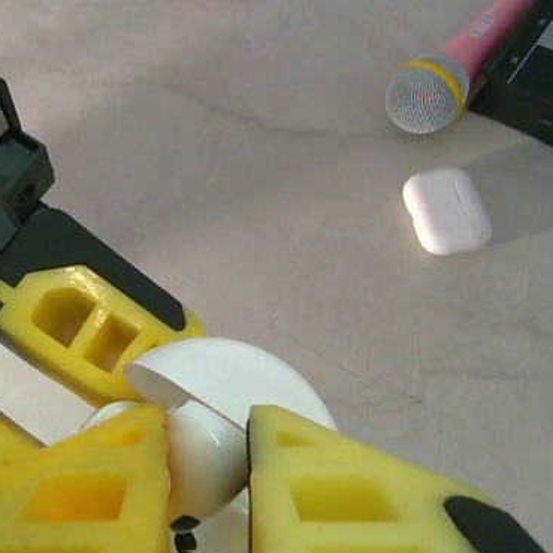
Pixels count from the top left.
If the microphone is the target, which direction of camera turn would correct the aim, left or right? Right.
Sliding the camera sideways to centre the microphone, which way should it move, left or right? Right.
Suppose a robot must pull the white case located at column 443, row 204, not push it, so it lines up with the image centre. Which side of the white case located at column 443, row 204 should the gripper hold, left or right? Left.
